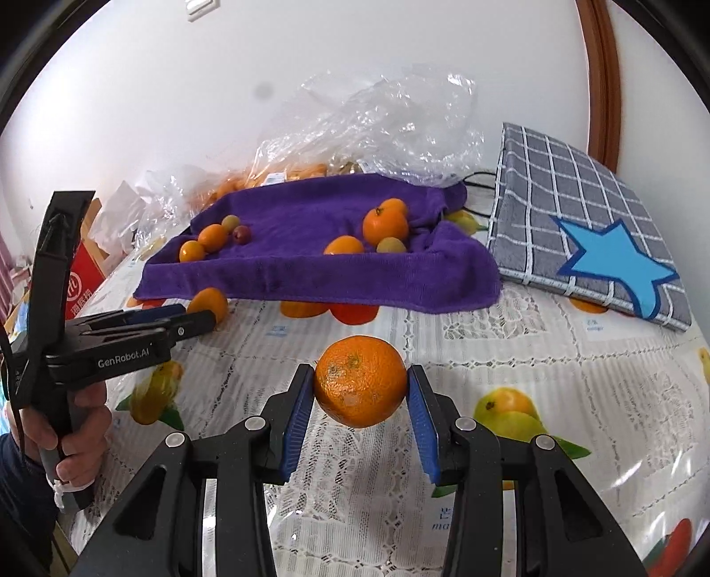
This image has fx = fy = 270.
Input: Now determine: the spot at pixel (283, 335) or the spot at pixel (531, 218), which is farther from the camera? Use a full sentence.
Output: From the camera's viewpoint, the farther of the spot at pixel (283, 335) and the spot at pixel (531, 218) is the spot at pixel (531, 218).
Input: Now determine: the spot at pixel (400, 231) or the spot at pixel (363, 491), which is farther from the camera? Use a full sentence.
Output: From the camera's viewpoint, the farther of the spot at pixel (400, 231) and the spot at pixel (363, 491) is the spot at pixel (400, 231).
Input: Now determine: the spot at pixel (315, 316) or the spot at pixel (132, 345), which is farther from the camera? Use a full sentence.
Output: From the camera's viewpoint, the farther of the spot at pixel (315, 316) and the spot at pixel (132, 345) is the spot at pixel (315, 316).
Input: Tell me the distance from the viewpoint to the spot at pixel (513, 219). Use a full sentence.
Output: As far as I can tell, the spot at pixel (513, 219) is 24.3 centimeters from the camera.
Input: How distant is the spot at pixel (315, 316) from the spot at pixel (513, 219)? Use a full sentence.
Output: A straight line from the spot at pixel (513, 219) to the spot at pixel (315, 316) would be 22.0 centimeters long.
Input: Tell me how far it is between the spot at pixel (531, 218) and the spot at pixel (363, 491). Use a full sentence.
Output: The actual distance between the spot at pixel (531, 218) and the spot at pixel (363, 491) is close to 28.9 centimeters.
